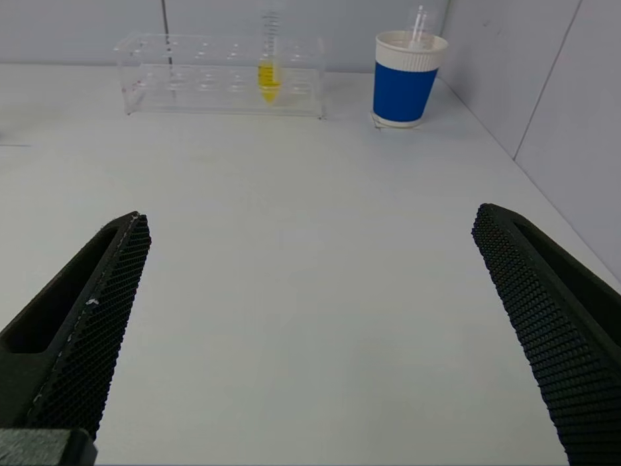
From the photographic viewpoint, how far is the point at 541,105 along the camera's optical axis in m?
0.425

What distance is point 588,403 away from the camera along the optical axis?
0.262 ft

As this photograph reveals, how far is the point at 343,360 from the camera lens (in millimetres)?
253

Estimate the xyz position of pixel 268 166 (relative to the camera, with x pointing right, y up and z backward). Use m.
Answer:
(-0.042, 0.065, -0.424)

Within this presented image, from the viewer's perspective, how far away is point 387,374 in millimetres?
248

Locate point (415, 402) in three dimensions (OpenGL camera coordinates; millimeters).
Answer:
(56, -91, -235)

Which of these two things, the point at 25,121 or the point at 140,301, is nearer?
the point at 140,301

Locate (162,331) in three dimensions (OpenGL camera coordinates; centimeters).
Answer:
(-9.1, -6.0, -25.8)

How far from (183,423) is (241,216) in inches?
7.14

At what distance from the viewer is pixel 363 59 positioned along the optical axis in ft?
2.193

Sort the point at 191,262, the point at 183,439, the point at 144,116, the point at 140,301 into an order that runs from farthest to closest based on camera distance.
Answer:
the point at 144,116 → the point at 191,262 → the point at 140,301 → the point at 183,439

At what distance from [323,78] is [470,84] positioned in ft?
0.630

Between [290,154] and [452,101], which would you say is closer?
[290,154]

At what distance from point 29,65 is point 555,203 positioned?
70.5 centimetres

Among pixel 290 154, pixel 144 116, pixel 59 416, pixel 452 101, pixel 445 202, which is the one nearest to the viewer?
pixel 59 416

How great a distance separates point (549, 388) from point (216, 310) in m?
0.214

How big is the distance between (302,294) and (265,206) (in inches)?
4.19

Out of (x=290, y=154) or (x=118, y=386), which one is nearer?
(x=118, y=386)

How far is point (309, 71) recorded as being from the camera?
617mm

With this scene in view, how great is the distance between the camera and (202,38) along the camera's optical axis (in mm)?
627

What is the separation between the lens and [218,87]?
0.549m

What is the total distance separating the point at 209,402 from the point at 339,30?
1.884 feet

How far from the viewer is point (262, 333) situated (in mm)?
263
